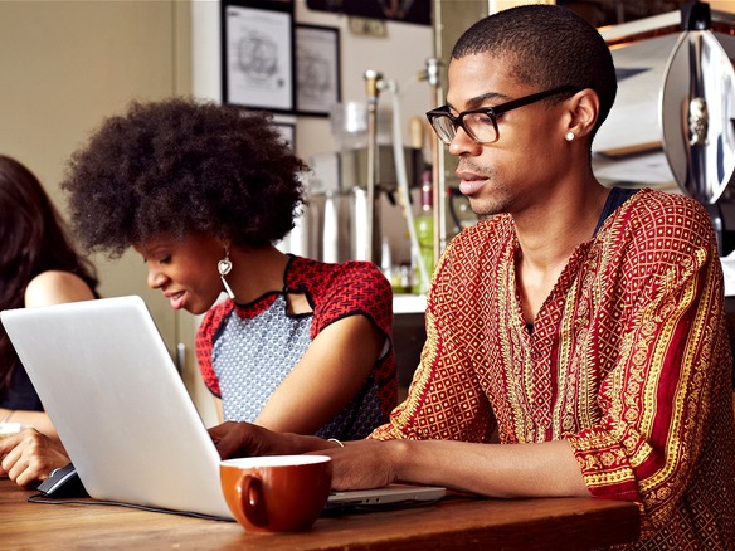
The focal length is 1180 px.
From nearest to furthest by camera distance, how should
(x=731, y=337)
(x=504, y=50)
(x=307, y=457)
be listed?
1. (x=307, y=457)
2. (x=504, y=50)
3. (x=731, y=337)

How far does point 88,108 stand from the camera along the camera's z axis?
3.96 meters

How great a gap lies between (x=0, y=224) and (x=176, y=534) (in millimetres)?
1790

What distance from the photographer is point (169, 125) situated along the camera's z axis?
6.37 feet

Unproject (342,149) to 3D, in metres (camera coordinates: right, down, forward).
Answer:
(-0.08, -0.42, 3.87)

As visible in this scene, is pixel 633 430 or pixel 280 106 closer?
pixel 633 430

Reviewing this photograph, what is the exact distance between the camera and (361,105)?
12.6 ft

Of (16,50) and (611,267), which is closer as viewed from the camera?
(611,267)

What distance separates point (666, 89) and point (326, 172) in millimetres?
1575

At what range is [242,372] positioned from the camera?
2114 mm

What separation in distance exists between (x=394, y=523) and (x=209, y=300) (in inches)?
41.4

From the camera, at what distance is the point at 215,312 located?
2218 millimetres

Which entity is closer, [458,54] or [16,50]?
[458,54]

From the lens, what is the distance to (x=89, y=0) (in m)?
3.96

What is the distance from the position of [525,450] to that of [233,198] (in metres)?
0.89

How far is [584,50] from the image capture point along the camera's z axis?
5.06ft

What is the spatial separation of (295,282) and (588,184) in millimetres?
673

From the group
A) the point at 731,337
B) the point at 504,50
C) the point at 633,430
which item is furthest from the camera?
the point at 731,337

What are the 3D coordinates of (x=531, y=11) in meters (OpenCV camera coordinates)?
(0.22, -0.35, 1.55)

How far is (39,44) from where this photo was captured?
387 cm

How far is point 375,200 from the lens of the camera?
3588mm

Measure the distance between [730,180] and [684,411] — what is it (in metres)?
1.27

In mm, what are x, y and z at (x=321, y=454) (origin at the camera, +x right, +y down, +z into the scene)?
(-45, 176, 1156)
